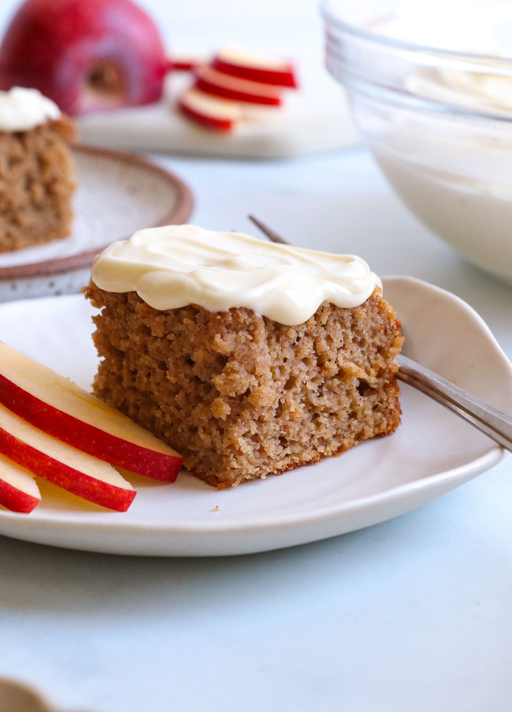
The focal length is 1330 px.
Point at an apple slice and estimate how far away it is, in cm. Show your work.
Position in the image: (236, 88)
Edge pixels: (196, 77), (280, 100)
Apparent size = sqrt((280 - 196)**2 + (100 - 77)**2) = 87 px
Physical size ~ 4.1 cm
Depth = focal length * physical size / apparent size = 1330 * 4.1 / 87 = 62.7 cm
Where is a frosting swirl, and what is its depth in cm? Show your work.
Position in the image: (232, 274)
Edge pixels: (95, 261), (379, 287)
Apparent size = sqrt((379 - 95)**2 + (287 - 261)**2) = 285 px
Physical size ~ 7.4 cm
Depth = focal length * physical size / apparent size = 1330 * 7.4 / 285 = 34.5 cm
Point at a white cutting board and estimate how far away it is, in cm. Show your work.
Position in the image: (250, 139)
Edge pixels: (81, 133), (350, 120)
Apparent size = sqrt((350 - 81)**2 + (133 - 120)**2) = 269 px
Physical size ~ 12.3 cm
Depth = focal length * physical size / apparent size = 1330 * 12.3 / 269 = 60.8 cm
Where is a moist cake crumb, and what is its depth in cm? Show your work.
Position in the image: (248, 381)
Edge pixels: (99, 370), (398, 393)
Apparent size = sqrt((398 - 99)**2 + (393 - 370)**2) = 300 px
Physical size ~ 7.8 cm
Depth = focal length * physical size / apparent size = 1330 * 7.8 / 300 = 34.6 cm
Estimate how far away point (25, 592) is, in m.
0.316
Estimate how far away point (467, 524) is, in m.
0.337
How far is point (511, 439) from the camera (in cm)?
32.9
